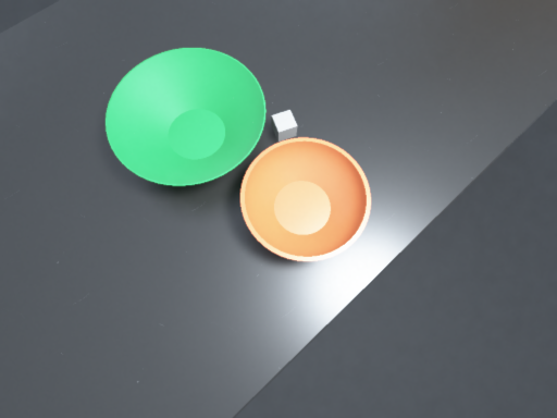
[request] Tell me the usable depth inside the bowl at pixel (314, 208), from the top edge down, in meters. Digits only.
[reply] 0.039
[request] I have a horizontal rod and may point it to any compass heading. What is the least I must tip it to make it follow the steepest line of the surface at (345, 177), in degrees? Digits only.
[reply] 54
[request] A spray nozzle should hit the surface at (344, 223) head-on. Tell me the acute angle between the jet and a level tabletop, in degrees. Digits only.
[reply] 42
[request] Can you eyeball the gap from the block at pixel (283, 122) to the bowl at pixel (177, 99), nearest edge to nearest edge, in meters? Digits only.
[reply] 0.021
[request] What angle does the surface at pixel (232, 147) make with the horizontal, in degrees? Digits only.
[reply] 40
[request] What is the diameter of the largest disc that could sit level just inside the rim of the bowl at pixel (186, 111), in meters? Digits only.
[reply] 0.169
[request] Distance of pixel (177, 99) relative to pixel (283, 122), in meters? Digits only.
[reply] 0.135
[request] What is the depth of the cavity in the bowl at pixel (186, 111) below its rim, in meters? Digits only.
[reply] 0.045
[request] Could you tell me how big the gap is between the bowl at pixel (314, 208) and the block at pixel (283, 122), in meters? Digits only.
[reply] 0.027
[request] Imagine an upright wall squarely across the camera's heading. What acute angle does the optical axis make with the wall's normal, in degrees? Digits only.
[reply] 73
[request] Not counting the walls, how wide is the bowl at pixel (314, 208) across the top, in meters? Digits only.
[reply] 0.124
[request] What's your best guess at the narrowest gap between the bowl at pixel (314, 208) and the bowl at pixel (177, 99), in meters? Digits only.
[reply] 0.009
